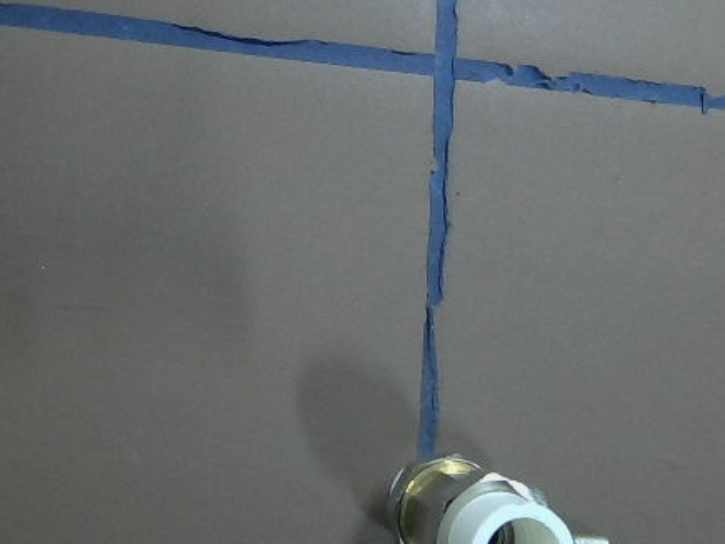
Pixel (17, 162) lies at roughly 301 millimetres from the camera.
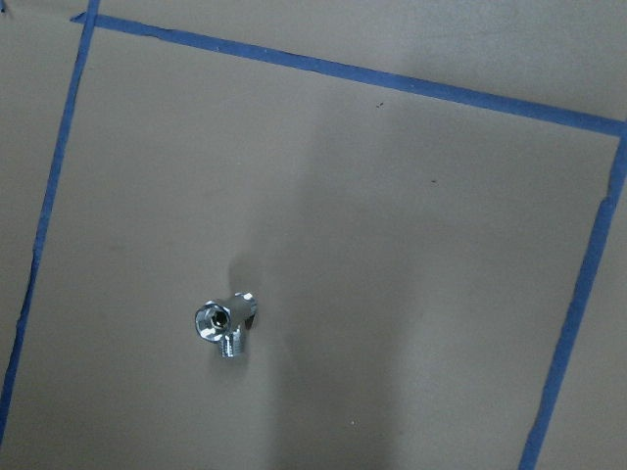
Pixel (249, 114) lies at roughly 336 millimetres from the camera.
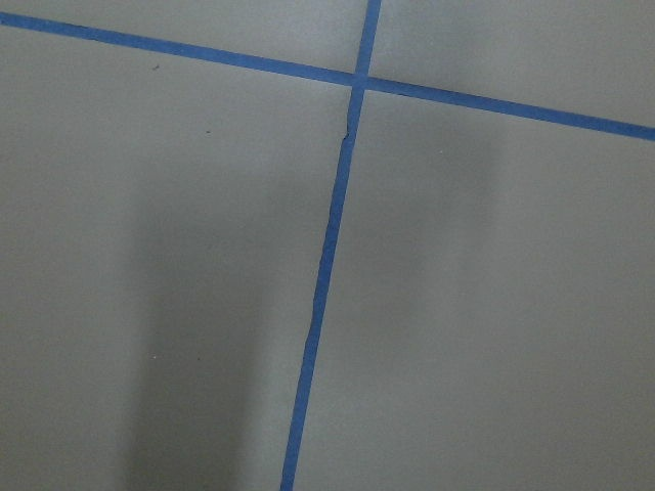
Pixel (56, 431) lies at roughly 371 millimetres from the camera.
